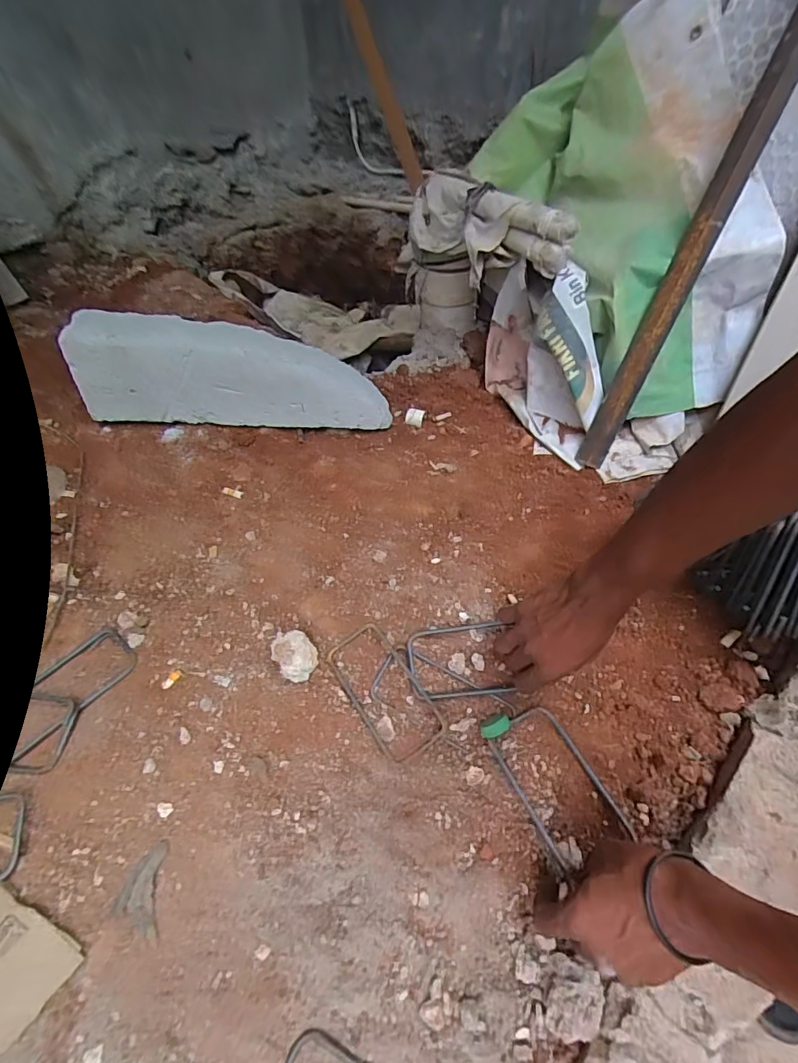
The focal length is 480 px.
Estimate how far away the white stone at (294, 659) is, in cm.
54.5
